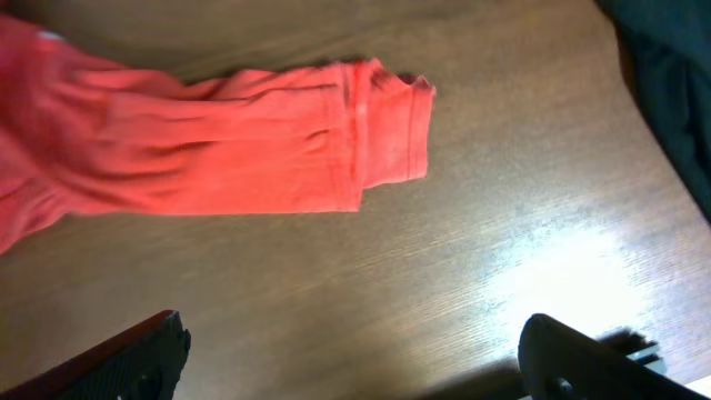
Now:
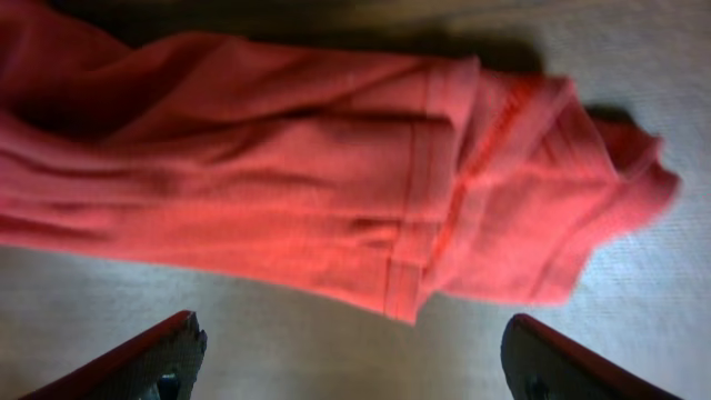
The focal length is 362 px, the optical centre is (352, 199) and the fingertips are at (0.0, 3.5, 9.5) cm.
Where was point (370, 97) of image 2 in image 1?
[301, 81]
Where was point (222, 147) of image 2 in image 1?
[243, 102]
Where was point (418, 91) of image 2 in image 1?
[320, 76]
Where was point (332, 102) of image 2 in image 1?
[286, 86]
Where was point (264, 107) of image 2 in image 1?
[257, 90]
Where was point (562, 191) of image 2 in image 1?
[393, 103]
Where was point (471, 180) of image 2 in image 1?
[355, 111]
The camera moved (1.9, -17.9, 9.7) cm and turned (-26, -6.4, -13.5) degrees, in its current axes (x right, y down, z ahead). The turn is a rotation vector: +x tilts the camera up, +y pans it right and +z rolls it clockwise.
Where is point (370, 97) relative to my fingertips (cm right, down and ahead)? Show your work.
Match in image 1: (301, 81)
Lens distortion: small
With the camera's turn undone = (301, 81) rotated by (26, 6.4, 13.5) degrees = (394, -156)
Shift in y = -156 - 97 = -253 px
Pixels from centre = -156 - 199 = -355 px
Depth = (focal length × move down - pixels from centre × move ahead) / shift = (362 × (-17.9) - (-355) × 9.7) / (-253) = (-6479.8 - (-3443.5)) / (-253) = -3036.3 / (-253) = 12.0 cm
Right of the camera = (x - centre x) × depth / focal length = (370 - 352) × 12.0 / 362 = 0.6 cm
Down from the camera = (y - centre y) × depth / focal length = (97 - 199) × 12.0 / 362 = -3.4 cm
Offset = (right, down, depth) - fingertips = (0.6, -3.4, 12.0) - (0.0, 3.5, 9.5) = (0.6, -6.9, 2.5) cm
Would the fingertips close on that exact spot? no
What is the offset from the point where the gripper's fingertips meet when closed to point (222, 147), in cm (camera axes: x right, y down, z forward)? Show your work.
Match in image 1: (243, 102)
Lens distortion: small
With the camera's turn undone = (243, 102) rotated by (26, 6.4, 13.5) degrees = (316, -135)
Shift in y = -135 - 147 = -282 px
Pixels from centre = -135 - 199 = -334 px
Depth = (focal length × move down - pixels from centre × move ahead) / shift = (362 × (-17.9) - (-334) × 9.7) / (-282) = (-6479.8 - (-3239.8)) / (-282) = -3240 / (-282) = 11.5 cm
Right of the camera = (x - centre x) × depth / focal length = (222 - 352) × 11.5 / 362 = -4.1 cm
Down from the camera = (y - centre y) × depth / focal length = (147 - 199) × 11.5 / 362 = -1.7 cm
Offset = (right, down, depth) - fingertips = (-4.1, -1.7, 11.5) - (0.0, 3.5, 9.5) = (-4.1, -5.2, 2.0) cm
Would the fingertips close on that exact spot? no
